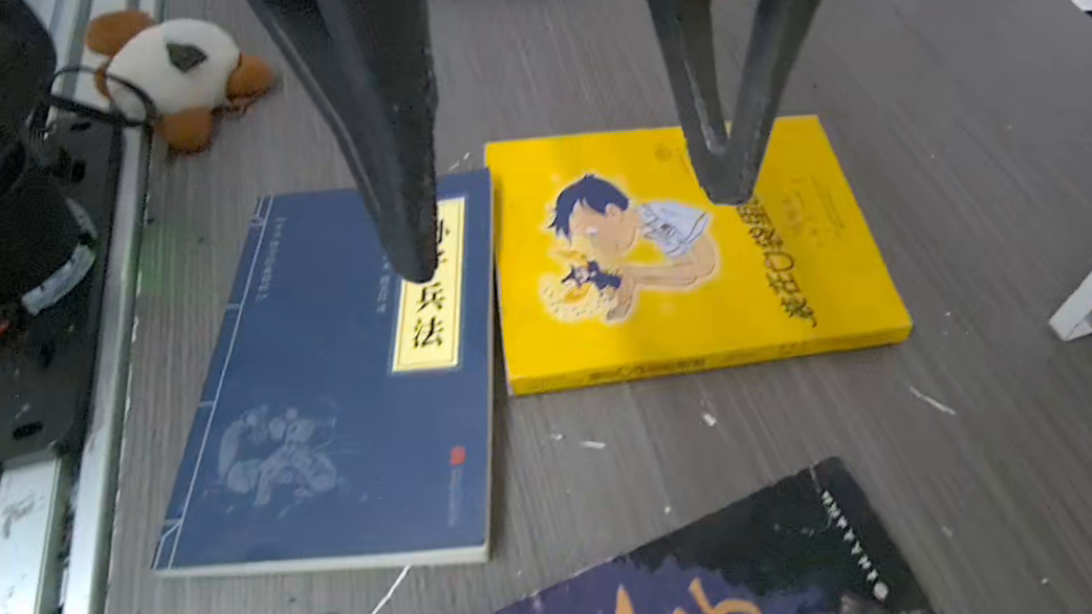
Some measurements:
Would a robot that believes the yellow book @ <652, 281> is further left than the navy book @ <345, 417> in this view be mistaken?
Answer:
yes
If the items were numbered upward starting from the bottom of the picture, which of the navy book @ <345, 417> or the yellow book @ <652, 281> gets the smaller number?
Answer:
the navy book
